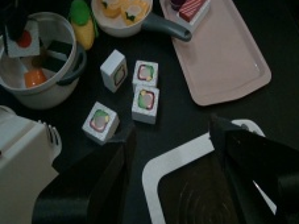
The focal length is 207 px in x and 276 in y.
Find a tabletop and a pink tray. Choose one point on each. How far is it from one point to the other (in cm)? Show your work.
Tabletop: pixel (283, 91), depth ≈ 38.9 cm
Pink tray: pixel (227, 45), depth ≈ 42.4 cm
Offset in the image plane ≈ 12.2 cm
Depth offset = 42.4 - 38.9 = 3.5 cm
Total distance = √(offset in the image plane² + depth offset²) = √(12.2² + 3.5²) = 12.7 cm
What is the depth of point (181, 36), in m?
0.39
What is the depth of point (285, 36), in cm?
44.4
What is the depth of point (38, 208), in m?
0.07
